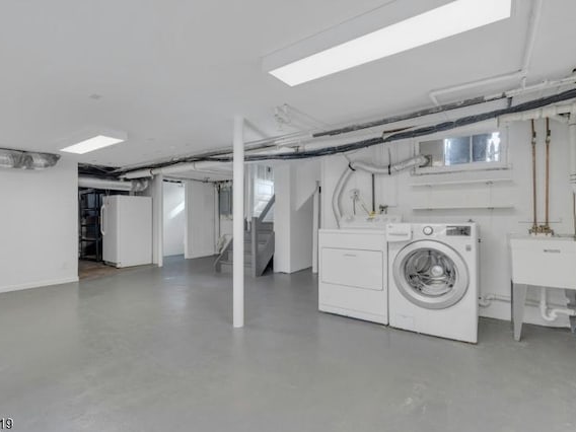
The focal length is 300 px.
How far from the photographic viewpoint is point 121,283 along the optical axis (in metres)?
5.45

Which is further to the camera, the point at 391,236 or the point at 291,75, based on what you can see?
the point at 391,236

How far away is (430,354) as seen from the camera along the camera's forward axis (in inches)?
105

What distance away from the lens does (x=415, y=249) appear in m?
3.16

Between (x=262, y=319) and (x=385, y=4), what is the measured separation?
314cm

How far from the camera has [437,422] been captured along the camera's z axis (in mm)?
1797

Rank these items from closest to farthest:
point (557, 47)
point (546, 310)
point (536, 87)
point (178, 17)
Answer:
point (178, 17) → point (557, 47) → point (536, 87) → point (546, 310)

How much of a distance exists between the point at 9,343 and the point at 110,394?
5.49 ft

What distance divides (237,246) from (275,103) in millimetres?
1551

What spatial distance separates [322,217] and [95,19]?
3804mm

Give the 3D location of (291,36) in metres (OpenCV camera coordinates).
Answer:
(0.02, -1.12, 1.88)

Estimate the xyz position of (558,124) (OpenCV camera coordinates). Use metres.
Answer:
(2.82, -0.96, 3.22)

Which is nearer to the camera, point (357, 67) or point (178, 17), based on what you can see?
point (178, 17)

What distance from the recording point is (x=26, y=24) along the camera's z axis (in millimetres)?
1691

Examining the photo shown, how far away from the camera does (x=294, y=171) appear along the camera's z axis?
6550 mm

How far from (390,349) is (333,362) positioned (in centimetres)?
62

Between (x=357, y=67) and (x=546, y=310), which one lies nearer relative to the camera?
(x=357, y=67)

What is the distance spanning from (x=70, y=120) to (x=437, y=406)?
444 cm

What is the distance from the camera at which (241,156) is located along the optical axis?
339cm

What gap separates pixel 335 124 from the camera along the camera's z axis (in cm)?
369

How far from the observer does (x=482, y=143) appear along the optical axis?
3.62m

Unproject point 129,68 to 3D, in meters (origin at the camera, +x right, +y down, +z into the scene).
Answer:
(-1.19, -1.11, 2.25)

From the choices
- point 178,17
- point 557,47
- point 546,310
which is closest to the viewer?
point 178,17
